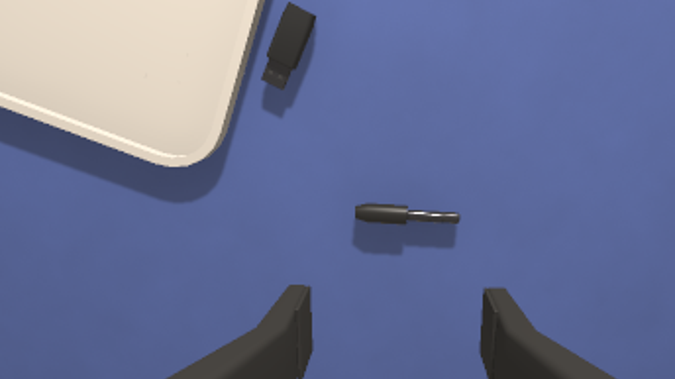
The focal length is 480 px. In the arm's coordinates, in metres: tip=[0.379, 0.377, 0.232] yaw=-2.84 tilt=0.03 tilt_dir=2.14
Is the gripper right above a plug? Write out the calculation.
Plug: pixel (401, 215)
Going straight down, the gripper lands at: (396, 205)
Offset right in the image ~ 0.003 m
Offset up in the image ~ -0.004 m
Image right, in the arm's axes = (cos(yaw), sin(yaw)) = (cos(-2.84), sin(-2.84)) = (-0.955, -0.297)
Image up, in the arm's axes = (-sin(yaw), cos(yaw)) = (0.297, -0.955)
Move = offset right * image right + offset up * image up = 0.003 * (-0.955, -0.297) + (-0.004) * (0.297, -0.955) = (-0.004, 0.003) m
Goal = tip + move = (0.379, 0.377) + (-0.004, 0.003) = (0.375, 0.380) m
Distance to move = sqrt((-0.004)**2 + 0.003**2) = 0.005 m
Lined up (within 0.02 m)? 0.005 < 0.02, so yes
